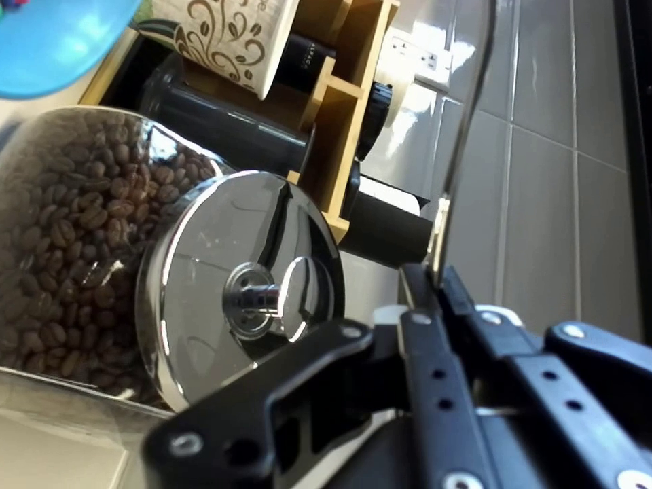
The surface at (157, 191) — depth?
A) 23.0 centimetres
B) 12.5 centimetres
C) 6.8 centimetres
A
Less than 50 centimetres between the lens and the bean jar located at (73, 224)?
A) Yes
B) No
A
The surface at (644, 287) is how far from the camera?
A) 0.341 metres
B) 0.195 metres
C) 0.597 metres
C
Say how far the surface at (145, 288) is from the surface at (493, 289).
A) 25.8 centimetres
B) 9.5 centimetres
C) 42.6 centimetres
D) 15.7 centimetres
C
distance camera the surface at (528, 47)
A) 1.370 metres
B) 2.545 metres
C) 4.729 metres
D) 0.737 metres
D
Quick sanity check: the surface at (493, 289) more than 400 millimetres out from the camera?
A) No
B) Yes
B
